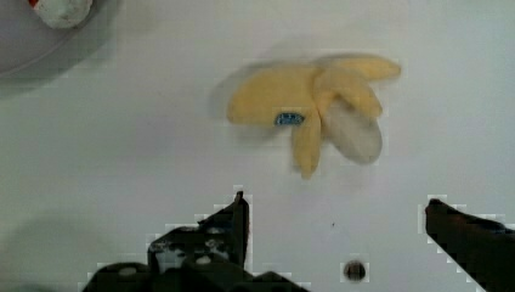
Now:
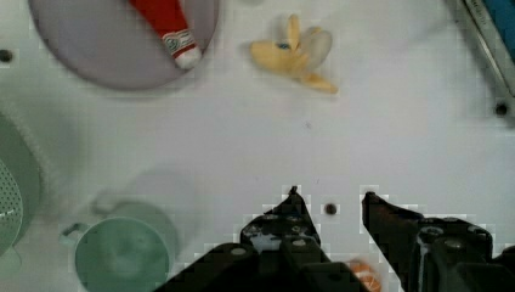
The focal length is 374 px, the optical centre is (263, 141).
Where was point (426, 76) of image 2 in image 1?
out of view
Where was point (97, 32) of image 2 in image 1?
out of view
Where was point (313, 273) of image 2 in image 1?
on the gripper
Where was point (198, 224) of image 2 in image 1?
out of view
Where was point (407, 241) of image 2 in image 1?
on the gripper
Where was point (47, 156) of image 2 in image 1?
out of view
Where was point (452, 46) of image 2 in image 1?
out of view
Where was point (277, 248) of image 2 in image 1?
on the gripper
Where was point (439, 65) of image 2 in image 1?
out of view
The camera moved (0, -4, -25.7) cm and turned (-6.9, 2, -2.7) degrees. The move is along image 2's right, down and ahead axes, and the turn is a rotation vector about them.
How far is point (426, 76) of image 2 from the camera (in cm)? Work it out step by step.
Same point in image 1: out of view, so can't triangulate
Estimated depth: about 52.3 cm
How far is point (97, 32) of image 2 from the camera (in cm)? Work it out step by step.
Same point in image 1: out of view, so can't triangulate
Estimated depth: about 47.9 cm
